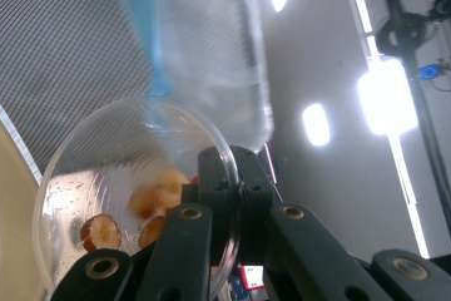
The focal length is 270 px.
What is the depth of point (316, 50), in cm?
296.3
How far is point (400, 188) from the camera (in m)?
2.581
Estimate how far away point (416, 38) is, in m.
2.264
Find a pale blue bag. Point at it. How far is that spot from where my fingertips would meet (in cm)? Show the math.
Where the fingertips would meet: at (220, 166), depth ≈ 11.2 cm
Pale blue bag: at (209, 69), depth ≈ 17.7 cm
Forward = object depth − fingertip depth = 17.7 − 11.2 = 6.5 cm
Right of the fingertips ≈ -0.2 cm
Down from the fingertips ≈ -5.9 cm
Straight-line distance = √(forward² + right² + down²) = √(6.5² + (-0.2)² + (-5.9)²) = 8.8 cm
